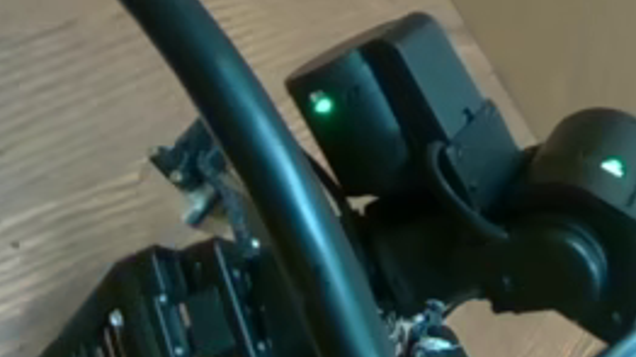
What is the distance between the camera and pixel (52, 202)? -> Around 0.546 meters.
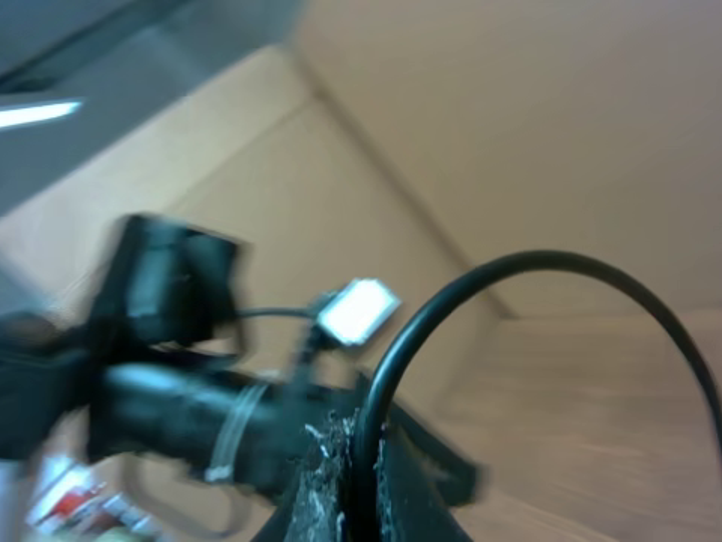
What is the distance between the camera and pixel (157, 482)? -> Around 0.818 meters.
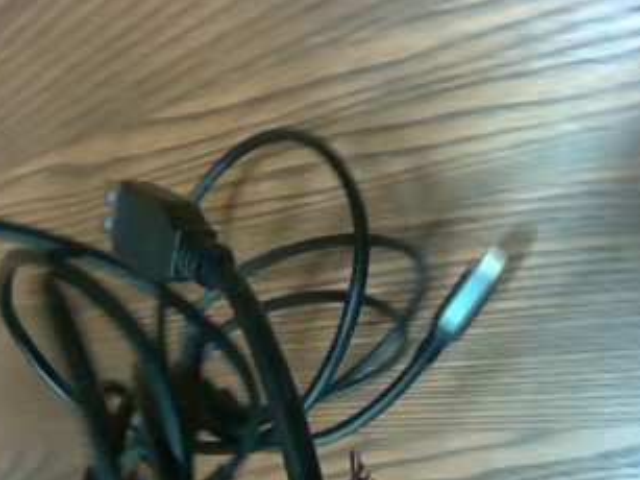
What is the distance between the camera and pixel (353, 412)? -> Around 0.300 meters.
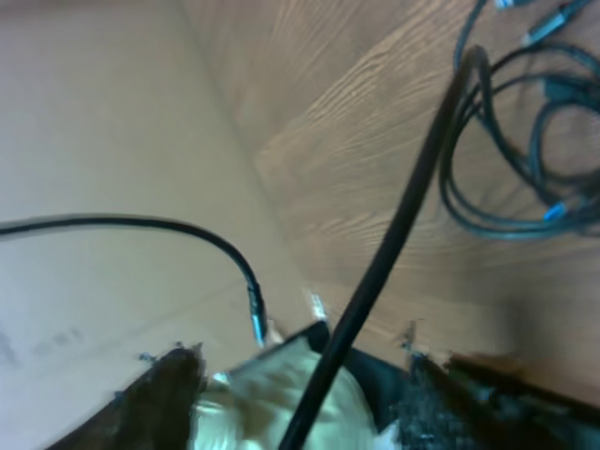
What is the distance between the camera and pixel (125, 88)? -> Around 0.797 meters.
